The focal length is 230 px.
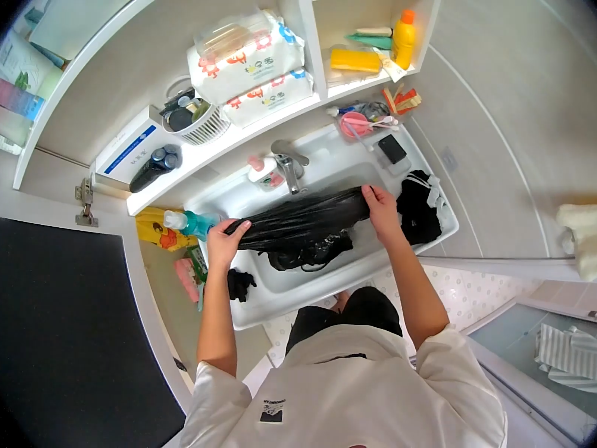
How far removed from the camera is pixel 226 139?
1.355 ft

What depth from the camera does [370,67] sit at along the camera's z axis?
0.34 m

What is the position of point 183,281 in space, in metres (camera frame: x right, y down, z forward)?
(-0.546, 0.276, 0.974)

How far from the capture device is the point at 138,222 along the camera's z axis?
0.65 metres

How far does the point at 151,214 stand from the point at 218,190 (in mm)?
253

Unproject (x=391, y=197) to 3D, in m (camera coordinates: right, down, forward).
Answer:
(0.196, -0.056, 0.460)

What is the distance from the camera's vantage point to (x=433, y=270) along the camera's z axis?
1326mm

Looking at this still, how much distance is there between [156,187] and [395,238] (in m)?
0.51

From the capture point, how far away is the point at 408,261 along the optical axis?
41.1 centimetres

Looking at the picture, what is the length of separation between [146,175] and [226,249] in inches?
9.55

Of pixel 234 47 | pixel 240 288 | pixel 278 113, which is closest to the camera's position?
pixel 234 47

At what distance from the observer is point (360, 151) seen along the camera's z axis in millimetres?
733

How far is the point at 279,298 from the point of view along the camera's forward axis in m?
0.70

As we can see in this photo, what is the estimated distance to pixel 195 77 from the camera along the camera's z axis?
240 millimetres

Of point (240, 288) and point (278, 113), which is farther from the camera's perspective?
point (240, 288)

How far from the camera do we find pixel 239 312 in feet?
2.30

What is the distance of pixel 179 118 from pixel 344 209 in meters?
0.40

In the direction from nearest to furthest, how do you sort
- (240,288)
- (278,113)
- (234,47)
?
(234,47) < (278,113) < (240,288)

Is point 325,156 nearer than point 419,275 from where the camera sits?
No

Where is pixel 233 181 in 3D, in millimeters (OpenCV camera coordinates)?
(-207, -135, 705)

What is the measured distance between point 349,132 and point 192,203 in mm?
558

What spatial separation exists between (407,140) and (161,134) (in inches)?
26.96

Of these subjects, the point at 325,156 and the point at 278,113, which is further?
the point at 325,156
